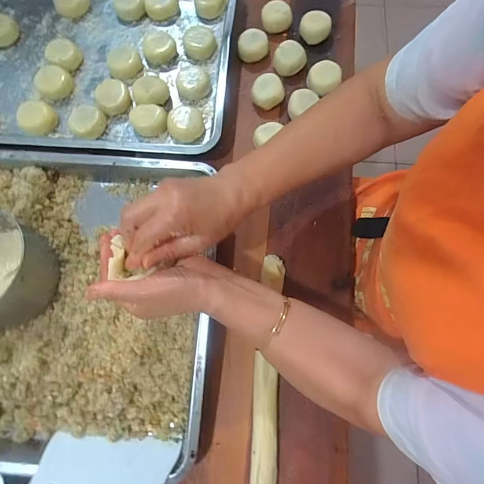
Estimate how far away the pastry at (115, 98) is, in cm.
51.9
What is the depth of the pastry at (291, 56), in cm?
54.1
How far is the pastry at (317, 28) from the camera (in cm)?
55.0
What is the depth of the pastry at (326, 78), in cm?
51.9
